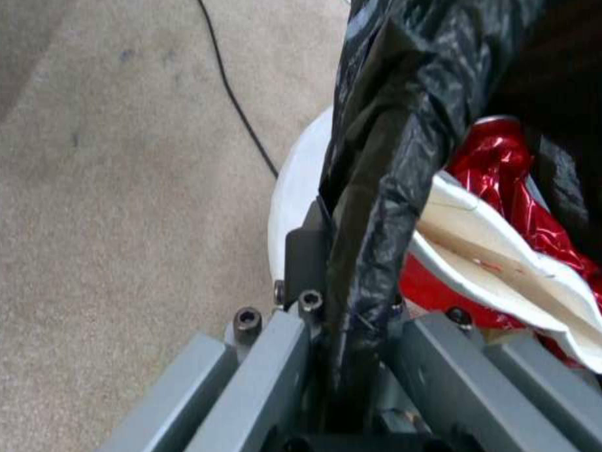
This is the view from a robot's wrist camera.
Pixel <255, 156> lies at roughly 21.7 inches from the camera.
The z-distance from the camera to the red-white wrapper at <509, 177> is 7.6 inches.
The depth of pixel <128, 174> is 17.5 inches.
